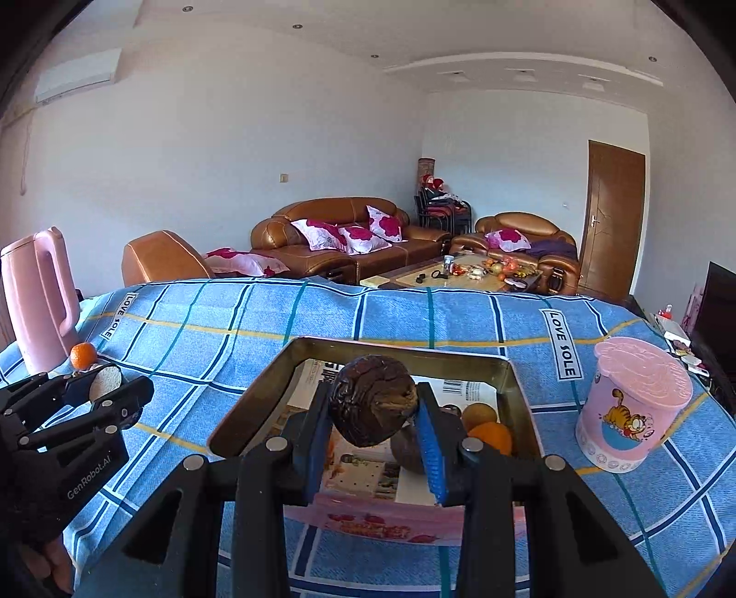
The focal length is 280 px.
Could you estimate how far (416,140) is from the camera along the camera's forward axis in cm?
379.6

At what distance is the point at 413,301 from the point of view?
0.320 metres

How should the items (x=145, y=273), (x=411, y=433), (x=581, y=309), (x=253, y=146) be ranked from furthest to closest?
1. (x=253, y=146)
2. (x=145, y=273)
3. (x=581, y=309)
4. (x=411, y=433)

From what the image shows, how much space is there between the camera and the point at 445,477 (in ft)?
0.213

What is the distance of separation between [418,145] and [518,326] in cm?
455.0

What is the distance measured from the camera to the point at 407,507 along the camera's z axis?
111 millimetres

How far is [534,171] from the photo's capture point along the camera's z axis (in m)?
3.097

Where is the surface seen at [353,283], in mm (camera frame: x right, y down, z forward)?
(-136, -260, 2168)

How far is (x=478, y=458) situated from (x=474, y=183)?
14.479 feet

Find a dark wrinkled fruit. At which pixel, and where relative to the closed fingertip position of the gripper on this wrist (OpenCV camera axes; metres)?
[371,406], offset (-0.001, -0.003, -0.028)

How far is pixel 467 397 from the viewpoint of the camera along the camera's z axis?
245 millimetres

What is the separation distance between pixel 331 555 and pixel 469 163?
14.859 ft

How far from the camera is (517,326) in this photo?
0.288 meters

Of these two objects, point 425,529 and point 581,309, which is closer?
point 425,529

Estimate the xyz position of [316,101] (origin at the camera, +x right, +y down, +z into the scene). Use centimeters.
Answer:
(-59.1, -233.7, 237.2)

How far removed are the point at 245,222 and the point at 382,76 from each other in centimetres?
282.6

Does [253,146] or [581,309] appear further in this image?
[253,146]

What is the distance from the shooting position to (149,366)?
26.6 centimetres

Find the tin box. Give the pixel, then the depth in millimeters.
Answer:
(405, 514), 112 millimeters

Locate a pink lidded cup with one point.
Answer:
(635,405)
